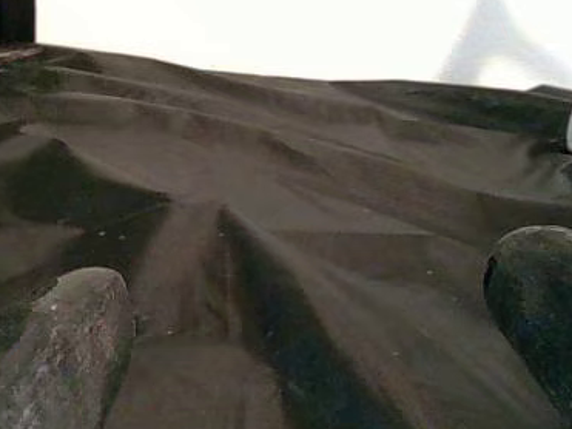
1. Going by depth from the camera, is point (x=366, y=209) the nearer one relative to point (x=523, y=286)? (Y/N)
N.
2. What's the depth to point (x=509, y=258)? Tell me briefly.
I'd say 0.100 meters.
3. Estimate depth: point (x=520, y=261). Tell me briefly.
About 0.097 meters from the camera.
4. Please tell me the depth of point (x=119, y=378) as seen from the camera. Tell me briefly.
Depth: 0.097 meters.
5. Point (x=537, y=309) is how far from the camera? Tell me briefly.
Somewhere near 0.092 meters.
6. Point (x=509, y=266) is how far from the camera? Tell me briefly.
It's 0.100 meters away.
